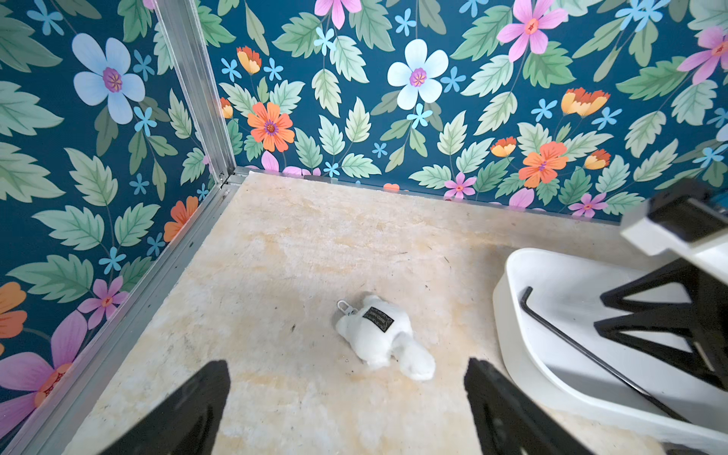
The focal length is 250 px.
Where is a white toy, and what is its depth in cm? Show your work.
Pixel: (378, 339)
Edge pixels: (361, 359), (409, 318)
Size in the image = sqrt((409 - 361)^2 + (359 - 318)^2) = 63 px
Physical size ≈ 6.4 cm
Distance from the camera = focal length * physical size / size in the image = 250 * 6.4 / 63 = 25.4 cm
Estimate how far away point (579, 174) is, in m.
0.446
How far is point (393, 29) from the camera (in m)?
0.353
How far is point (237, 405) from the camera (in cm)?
24.4
